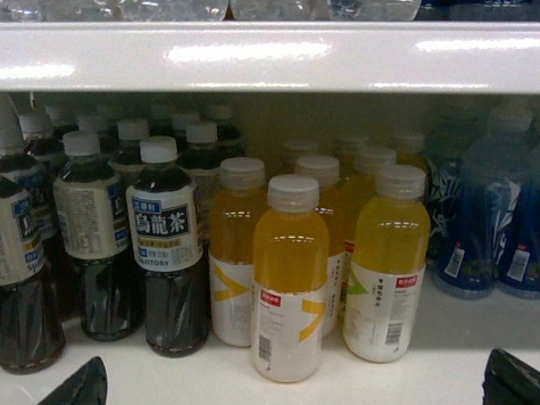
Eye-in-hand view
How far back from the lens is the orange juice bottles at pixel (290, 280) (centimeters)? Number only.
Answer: 36.6
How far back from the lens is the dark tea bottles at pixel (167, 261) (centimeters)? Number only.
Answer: 39.7
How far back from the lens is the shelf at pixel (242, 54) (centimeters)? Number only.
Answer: 22.2
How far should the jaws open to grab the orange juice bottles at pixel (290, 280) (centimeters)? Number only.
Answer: 6.0
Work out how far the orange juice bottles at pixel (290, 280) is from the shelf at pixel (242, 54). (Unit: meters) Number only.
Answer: 0.188
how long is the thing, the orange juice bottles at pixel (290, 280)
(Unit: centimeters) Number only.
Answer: 18.7
